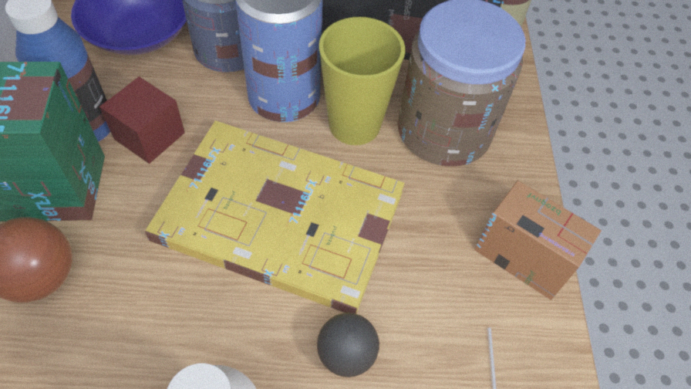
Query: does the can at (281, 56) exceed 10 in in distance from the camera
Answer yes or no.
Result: Yes
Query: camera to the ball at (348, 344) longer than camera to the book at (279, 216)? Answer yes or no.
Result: No
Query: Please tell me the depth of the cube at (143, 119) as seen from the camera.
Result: 19.1 in
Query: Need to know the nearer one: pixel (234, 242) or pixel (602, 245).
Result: Pixel (234, 242)
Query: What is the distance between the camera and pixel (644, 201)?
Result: 57.2 in
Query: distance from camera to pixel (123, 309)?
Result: 17.4 in
